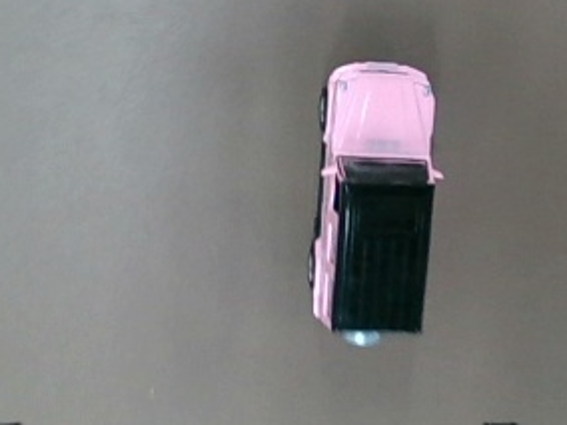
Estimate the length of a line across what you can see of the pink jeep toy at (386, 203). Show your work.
Real size ≈ 5.2 cm
Edge pixels: (319, 199), (430, 207)
Size in pixels = √((430 − 319)² + (207 − 199)²) = 111 px
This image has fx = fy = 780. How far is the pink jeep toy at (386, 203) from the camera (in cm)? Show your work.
Distance = focal length × real size / size in pixels = 780 × 5.2 / 111 = 36.5 cm
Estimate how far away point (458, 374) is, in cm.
40.9
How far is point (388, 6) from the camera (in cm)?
37.6
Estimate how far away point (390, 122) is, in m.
0.357
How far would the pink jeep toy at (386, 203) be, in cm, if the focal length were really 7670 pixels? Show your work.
Distance = focal length × real size / size in pixels = 7670 × 5.2 / 111 = 359.3 cm
